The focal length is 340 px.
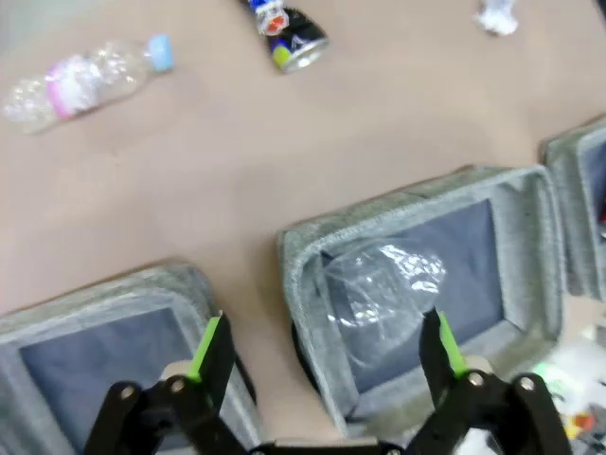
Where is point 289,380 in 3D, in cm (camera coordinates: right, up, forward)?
(-1.8, -15.2, 32.9)

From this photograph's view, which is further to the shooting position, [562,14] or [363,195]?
[562,14]

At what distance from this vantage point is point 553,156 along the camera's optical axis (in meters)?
0.34

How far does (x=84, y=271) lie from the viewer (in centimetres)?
28.1

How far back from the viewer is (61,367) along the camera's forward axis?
10.83 inches

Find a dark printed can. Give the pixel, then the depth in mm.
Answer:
(288, 38), 260 mm

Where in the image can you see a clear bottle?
(86, 81)

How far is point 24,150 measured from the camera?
0.839ft

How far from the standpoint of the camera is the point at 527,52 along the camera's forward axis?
0.36 m

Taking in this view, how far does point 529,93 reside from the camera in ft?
1.20

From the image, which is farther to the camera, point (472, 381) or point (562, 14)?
point (562, 14)

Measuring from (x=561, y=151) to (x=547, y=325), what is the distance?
213 millimetres

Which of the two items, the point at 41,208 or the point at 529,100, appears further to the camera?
the point at 529,100

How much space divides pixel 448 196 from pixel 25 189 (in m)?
0.40

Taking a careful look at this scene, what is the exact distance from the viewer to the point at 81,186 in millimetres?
274

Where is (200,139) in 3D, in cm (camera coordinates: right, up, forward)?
(-9.7, 8.4, 29.4)

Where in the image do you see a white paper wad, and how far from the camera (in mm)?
(497, 16), 331 mm

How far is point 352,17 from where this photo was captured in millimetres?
313

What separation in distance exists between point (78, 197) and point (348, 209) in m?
0.26

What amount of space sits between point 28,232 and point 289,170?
27.4 cm
